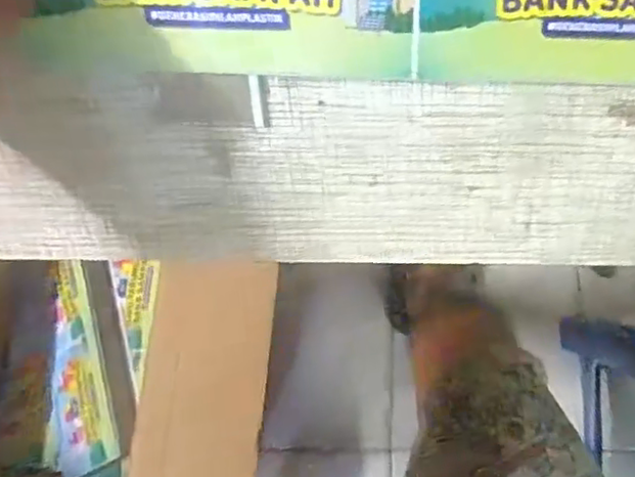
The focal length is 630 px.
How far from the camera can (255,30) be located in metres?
0.244

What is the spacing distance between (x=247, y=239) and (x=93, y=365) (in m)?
0.575

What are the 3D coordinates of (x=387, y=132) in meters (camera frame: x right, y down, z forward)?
(0.031, -0.047, 0.269)

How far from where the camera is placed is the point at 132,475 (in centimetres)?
66.2

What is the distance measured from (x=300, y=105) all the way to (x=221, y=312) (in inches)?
17.32

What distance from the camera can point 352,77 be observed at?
25.3cm

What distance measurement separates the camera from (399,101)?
0.258m

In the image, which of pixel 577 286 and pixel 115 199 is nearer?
pixel 115 199

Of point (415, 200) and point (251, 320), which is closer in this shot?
point (415, 200)

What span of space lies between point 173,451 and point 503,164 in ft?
1.667

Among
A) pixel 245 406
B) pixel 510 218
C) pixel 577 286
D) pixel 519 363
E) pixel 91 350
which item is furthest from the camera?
pixel 577 286

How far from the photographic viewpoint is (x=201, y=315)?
0.677 metres

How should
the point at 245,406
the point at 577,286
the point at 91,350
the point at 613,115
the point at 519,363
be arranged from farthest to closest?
1. the point at 577,286
2. the point at 91,350
3. the point at 245,406
4. the point at 519,363
5. the point at 613,115

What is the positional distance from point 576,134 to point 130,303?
27.35 inches

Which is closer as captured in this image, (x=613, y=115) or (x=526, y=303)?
(x=613, y=115)

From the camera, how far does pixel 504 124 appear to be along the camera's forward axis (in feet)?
0.847

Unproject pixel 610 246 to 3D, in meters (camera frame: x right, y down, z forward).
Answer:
(0.142, 0.004, 0.287)

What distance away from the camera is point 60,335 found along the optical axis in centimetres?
85.1

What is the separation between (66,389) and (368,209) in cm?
65.9

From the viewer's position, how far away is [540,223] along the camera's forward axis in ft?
0.942

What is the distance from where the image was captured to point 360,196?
0.293 m

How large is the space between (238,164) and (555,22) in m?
0.149

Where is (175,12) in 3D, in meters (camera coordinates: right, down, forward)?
(-0.054, -0.087, 0.244)
